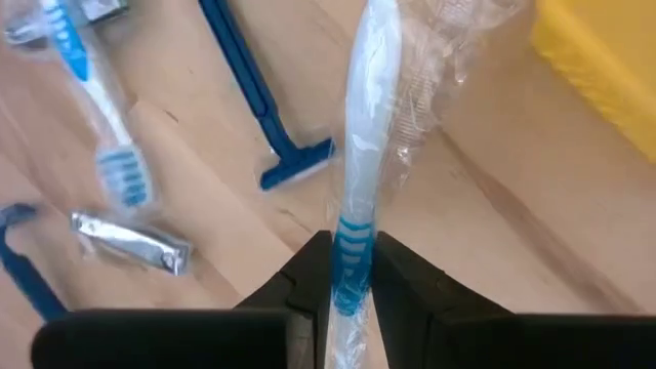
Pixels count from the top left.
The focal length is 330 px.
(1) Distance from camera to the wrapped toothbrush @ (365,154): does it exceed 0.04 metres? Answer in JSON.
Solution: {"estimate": true}
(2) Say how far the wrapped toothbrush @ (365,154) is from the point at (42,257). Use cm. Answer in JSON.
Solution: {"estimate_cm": 23}
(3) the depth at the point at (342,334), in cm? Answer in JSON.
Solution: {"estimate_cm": 11}
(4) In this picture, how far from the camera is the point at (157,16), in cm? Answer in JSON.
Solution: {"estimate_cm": 16}
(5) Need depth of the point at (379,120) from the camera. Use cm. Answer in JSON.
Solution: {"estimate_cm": 9}
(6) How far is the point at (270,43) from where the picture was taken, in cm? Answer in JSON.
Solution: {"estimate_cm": 15}
